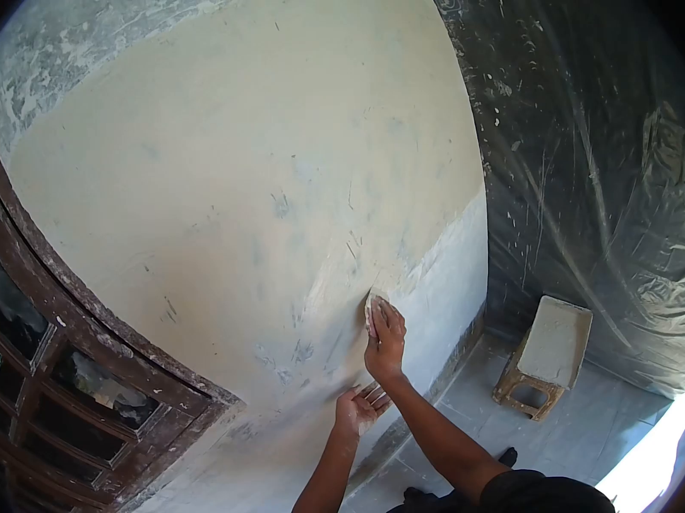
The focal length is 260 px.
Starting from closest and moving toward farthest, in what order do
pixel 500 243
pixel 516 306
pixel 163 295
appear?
pixel 163 295
pixel 500 243
pixel 516 306

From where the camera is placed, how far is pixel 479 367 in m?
1.273

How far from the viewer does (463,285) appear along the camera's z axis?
85.8 centimetres

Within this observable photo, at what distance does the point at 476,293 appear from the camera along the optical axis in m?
1.014

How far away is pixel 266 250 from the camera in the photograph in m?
0.336

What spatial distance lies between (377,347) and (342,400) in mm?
149

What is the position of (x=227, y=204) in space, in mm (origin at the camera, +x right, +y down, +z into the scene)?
(-135, -62, 284)

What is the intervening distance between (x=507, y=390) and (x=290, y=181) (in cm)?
127.5

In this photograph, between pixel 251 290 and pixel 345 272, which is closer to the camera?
pixel 251 290

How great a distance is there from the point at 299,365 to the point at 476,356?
4.254 feet

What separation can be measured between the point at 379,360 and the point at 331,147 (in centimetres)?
36.1

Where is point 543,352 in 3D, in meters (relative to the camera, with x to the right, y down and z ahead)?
(0.816, 0.378, 0.775)

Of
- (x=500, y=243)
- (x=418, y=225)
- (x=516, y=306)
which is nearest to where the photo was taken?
(x=418, y=225)

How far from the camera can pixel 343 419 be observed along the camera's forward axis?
1.474 feet

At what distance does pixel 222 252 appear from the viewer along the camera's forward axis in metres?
0.294

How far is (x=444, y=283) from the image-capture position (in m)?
0.731

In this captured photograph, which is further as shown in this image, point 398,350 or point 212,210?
point 398,350

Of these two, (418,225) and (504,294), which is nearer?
(418,225)

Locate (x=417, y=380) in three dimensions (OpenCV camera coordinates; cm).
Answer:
(27.9, 45.3, 86.0)

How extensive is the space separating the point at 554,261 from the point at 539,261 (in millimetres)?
69

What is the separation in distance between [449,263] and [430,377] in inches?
20.74

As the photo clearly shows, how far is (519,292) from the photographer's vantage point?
0.988m

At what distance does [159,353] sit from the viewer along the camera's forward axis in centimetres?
28.6
